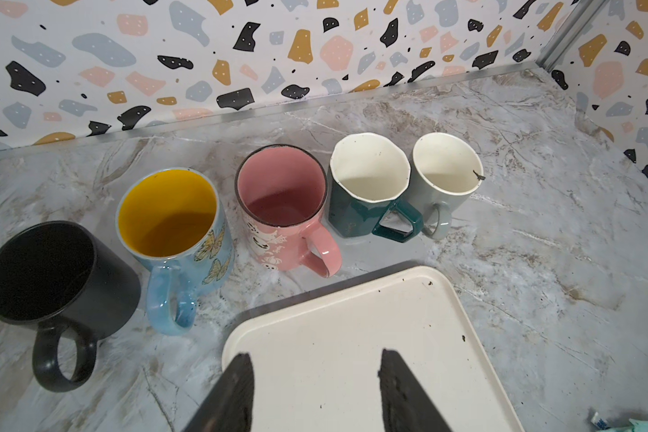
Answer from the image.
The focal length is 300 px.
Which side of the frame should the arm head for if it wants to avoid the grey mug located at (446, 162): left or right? left
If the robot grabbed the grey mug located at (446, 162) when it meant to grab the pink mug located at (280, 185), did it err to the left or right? right
